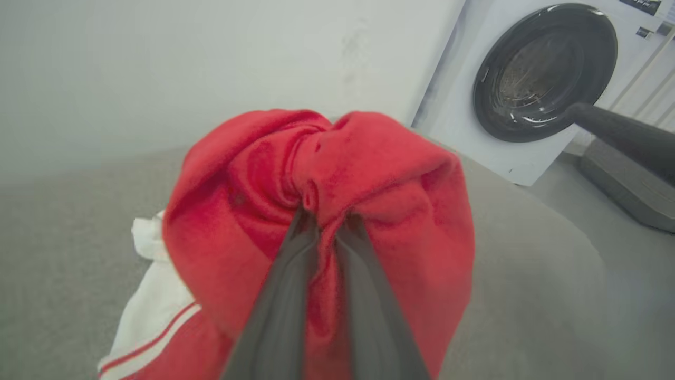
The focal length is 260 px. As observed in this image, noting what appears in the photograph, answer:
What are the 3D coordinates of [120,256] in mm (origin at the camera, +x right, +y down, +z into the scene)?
(-151, 53, 177)

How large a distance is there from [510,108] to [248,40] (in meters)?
0.871

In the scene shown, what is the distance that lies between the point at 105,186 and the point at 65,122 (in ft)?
0.808

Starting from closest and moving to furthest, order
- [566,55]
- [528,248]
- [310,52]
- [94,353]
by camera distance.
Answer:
[94,353] < [528,248] < [310,52] < [566,55]

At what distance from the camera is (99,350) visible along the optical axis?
133mm

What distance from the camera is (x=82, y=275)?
160 millimetres

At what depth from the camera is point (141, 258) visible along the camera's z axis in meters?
0.179

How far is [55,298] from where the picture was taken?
0.476 feet

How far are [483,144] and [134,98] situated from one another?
1.008 metres

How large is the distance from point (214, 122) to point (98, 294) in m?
0.423

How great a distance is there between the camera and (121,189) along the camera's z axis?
0.228m

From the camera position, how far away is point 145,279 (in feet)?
0.553

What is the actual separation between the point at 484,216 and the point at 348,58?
1.702 feet

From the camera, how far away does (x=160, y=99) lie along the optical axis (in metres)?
0.430

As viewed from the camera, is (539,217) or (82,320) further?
(539,217)

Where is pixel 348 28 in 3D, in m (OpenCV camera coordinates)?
(0.033, -0.366, 0.607)

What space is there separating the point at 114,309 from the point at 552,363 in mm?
334

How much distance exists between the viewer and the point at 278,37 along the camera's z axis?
50.7 centimetres

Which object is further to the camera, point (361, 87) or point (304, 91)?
point (361, 87)

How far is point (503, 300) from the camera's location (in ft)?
0.776

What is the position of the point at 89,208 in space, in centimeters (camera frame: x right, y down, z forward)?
(-20.0, 2.2, 20.3)

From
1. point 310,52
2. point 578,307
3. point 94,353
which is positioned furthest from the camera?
point 310,52
